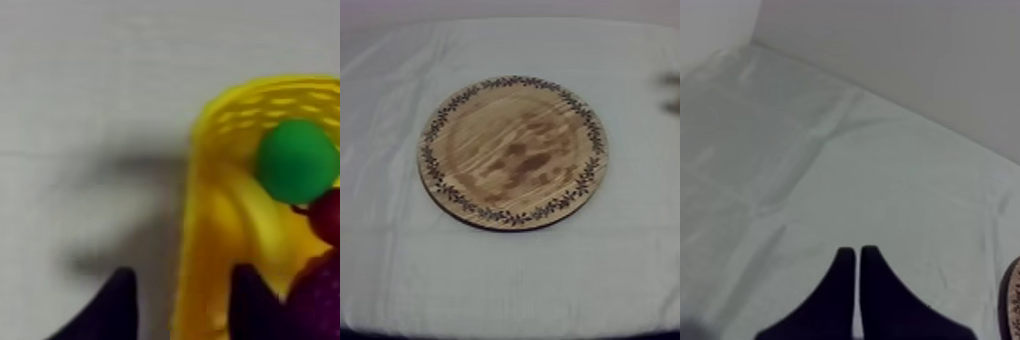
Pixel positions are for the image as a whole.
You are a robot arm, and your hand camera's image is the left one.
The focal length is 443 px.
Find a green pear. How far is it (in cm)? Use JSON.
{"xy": [296, 160], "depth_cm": 31.1}
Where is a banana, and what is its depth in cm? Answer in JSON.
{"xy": [253, 219], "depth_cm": 32.8}
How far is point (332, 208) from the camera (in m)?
0.325
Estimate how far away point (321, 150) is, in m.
0.311
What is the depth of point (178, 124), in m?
0.364
